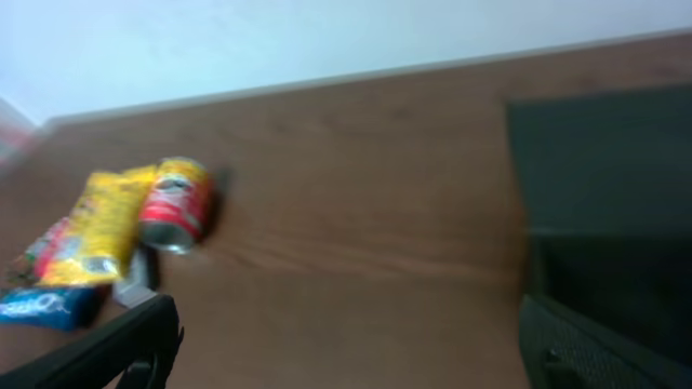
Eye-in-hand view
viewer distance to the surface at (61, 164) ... 705 millimetres
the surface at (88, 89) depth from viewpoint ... 779 millimetres
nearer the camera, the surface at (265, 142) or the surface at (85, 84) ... the surface at (265, 142)
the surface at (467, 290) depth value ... 309 millimetres
